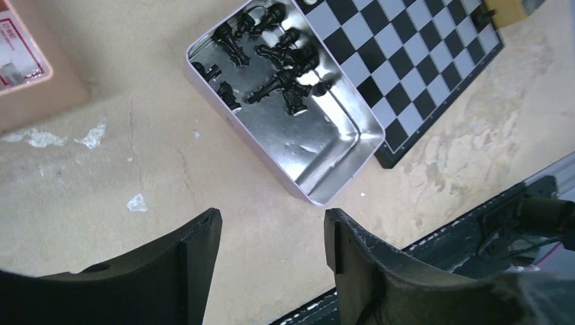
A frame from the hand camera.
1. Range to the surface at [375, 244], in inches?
It's 3.9 in away.
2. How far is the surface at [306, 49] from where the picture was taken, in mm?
Roughly 301 mm from the viewpoint.
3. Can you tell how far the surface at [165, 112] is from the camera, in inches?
Roughly 10.8 in.
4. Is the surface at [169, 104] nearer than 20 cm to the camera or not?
no
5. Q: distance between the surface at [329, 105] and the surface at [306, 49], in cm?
roughly 7.0 cm
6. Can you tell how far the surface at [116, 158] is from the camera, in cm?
26.1 cm, roughly.
